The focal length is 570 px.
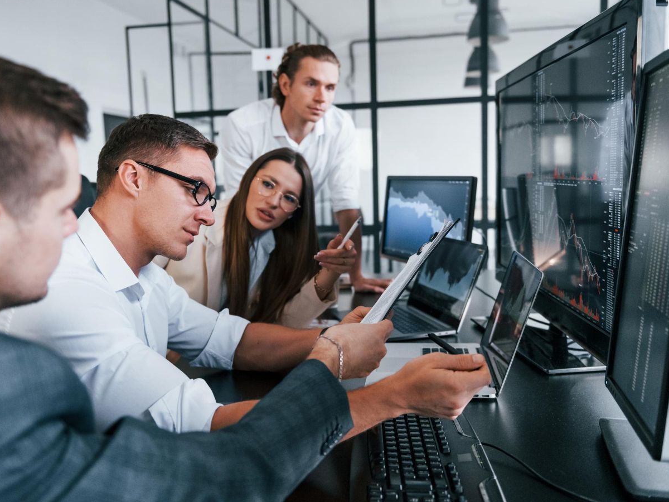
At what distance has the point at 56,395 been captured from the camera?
471 mm

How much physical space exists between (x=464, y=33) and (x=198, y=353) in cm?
402

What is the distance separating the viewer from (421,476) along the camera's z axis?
72 cm

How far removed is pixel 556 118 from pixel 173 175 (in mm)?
805

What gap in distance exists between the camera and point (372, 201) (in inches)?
185

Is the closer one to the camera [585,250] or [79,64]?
[585,250]

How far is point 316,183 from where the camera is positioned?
2.81 meters

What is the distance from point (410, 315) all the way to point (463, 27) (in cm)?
357

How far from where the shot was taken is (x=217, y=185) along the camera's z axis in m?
5.01

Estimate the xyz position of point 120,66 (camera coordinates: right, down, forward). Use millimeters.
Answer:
(-2581, -2223, 6804)

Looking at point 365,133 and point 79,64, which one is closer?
point 365,133

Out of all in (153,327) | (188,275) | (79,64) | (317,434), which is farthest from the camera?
(79,64)

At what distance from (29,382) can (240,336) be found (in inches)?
36.1

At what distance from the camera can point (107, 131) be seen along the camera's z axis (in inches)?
258

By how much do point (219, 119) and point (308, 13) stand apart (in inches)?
45.9

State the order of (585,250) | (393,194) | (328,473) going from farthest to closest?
(393,194) > (585,250) > (328,473)

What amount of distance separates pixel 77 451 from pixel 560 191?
102 centimetres

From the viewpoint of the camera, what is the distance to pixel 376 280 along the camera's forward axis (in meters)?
2.20

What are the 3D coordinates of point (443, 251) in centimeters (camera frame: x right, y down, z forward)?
(33, 0, 172)

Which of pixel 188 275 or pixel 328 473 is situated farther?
pixel 188 275

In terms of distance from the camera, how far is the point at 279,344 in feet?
4.31

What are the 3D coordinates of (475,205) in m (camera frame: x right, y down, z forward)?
(0.46, -0.15, 1.87)

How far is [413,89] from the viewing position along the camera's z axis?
15.2 feet
